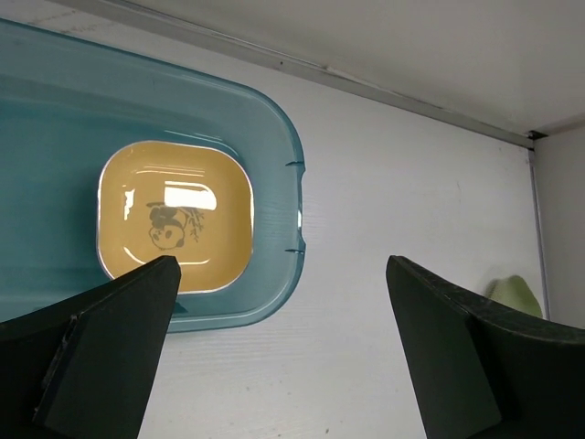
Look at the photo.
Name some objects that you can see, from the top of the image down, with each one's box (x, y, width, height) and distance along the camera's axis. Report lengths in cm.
teal plastic bin: [0, 20, 305, 312]; 37.1 cm
yellow plastic bowl: [97, 141, 156, 152]; 37.3 cm
green object: [486, 275, 57, 43]; 70.5 cm

